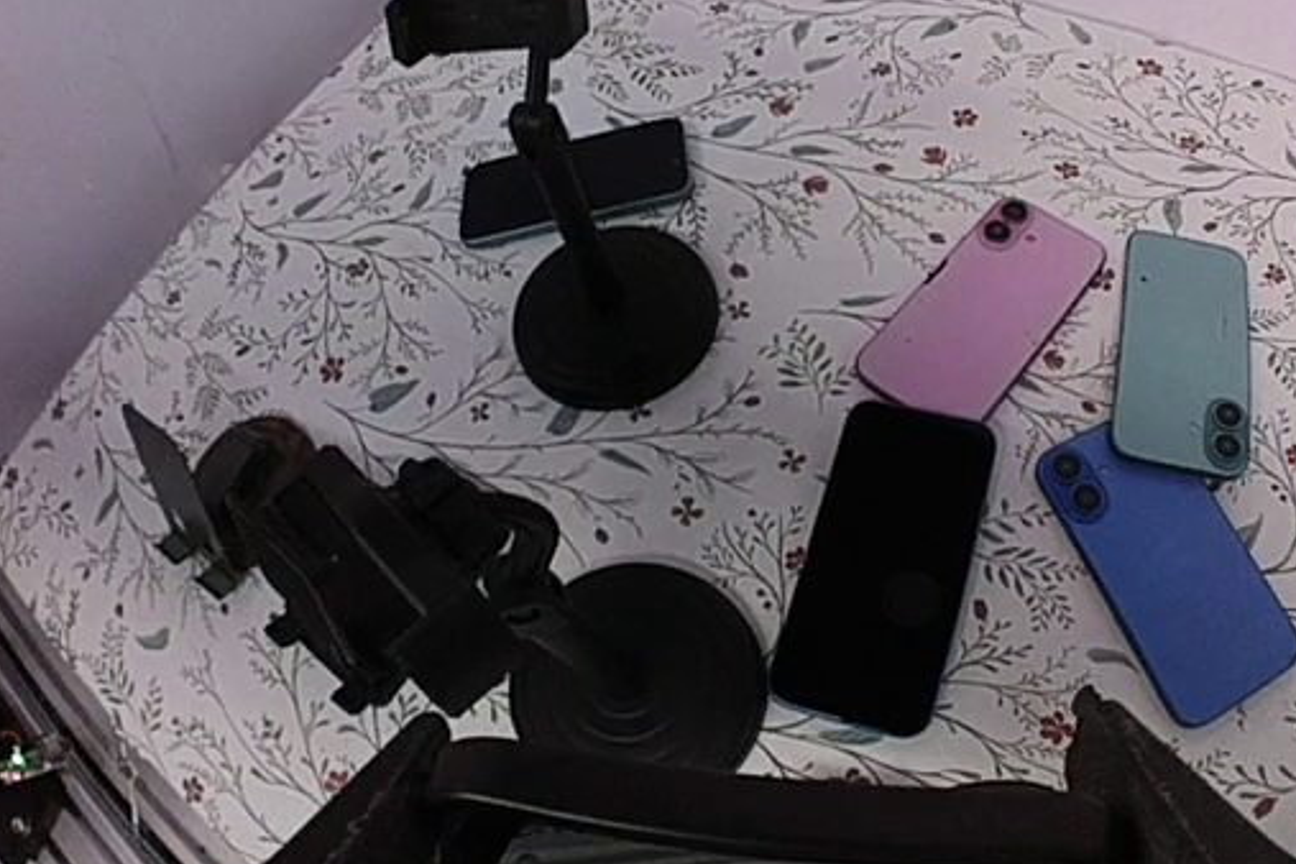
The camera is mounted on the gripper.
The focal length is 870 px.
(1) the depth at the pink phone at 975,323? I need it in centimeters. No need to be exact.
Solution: 43 centimeters
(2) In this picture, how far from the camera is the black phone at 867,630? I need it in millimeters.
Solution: 347 millimeters
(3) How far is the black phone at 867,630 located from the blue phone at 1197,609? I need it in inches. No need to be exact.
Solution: 6 inches
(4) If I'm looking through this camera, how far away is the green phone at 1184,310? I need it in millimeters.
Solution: 415 millimeters
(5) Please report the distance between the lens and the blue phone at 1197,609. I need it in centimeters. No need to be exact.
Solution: 33 centimeters
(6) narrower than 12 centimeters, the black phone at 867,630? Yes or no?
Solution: yes
